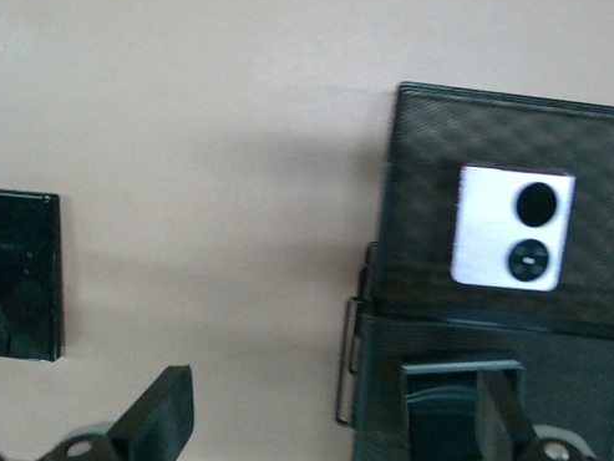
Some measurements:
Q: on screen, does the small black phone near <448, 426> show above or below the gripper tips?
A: Below.
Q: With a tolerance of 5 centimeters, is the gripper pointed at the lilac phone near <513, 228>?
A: No.
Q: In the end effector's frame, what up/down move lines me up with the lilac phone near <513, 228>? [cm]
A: Up: 2.3 centimeters.
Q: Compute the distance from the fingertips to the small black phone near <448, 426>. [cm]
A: 17.0 centimeters.
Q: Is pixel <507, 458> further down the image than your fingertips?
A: Yes.
